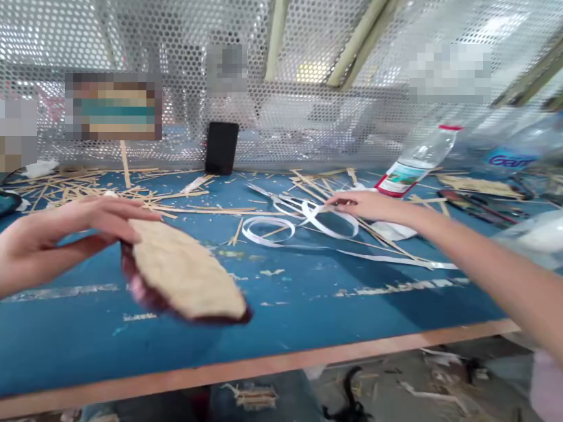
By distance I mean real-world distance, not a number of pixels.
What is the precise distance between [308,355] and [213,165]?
0.527 meters

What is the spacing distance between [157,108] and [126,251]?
0.461 metres

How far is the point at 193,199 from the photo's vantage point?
1.475ft

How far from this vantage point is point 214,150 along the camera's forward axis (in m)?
0.547

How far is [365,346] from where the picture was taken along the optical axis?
273 mm

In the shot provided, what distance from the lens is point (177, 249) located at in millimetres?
213

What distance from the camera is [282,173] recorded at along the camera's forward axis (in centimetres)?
67.9

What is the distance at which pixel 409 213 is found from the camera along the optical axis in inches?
15.32

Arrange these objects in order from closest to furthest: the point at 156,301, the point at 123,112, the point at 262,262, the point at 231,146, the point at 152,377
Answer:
the point at 156,301 → the point at 152,377 → the point at 262,262 → the point at 123,112 → the point at 231,146

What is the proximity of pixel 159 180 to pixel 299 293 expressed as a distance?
45.1cm

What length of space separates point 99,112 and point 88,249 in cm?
42.3

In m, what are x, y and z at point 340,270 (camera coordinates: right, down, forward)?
(0.084, 0.122, 0.373)

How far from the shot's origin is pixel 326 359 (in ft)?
0.792

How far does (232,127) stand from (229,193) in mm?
218

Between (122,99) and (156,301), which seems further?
(122,99)

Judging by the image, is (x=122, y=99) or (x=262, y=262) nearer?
(x=262, y=262)

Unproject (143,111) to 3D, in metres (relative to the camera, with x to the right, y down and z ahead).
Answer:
(-0.281, -0.280, 0.407)

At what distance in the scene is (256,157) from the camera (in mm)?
759

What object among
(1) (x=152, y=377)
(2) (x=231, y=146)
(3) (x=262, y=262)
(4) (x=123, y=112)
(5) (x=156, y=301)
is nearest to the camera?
(5) (x=156, y=301)

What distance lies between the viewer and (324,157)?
0.856 meters

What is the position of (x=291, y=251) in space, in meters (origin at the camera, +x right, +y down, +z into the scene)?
(0.014, 0.089, 0.383)

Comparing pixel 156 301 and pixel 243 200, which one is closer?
pixel 156 301

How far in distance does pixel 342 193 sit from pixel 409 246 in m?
0.170
